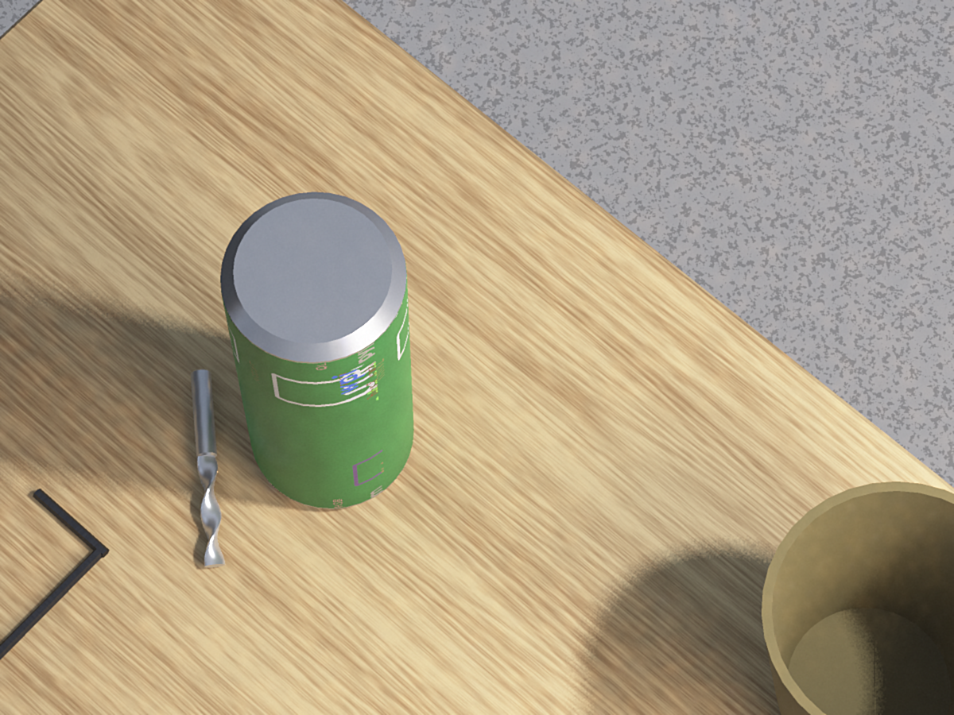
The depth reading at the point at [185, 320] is 0.951 metres.
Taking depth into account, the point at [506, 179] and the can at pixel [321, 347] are 0.185 metres apart.
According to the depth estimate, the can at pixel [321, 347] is 0.804 metres from the camera.
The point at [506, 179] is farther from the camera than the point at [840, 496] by 0.127 metres.
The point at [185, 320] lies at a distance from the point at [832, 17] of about 0.963 metres.
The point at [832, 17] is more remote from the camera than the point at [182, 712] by 0.933 metres.
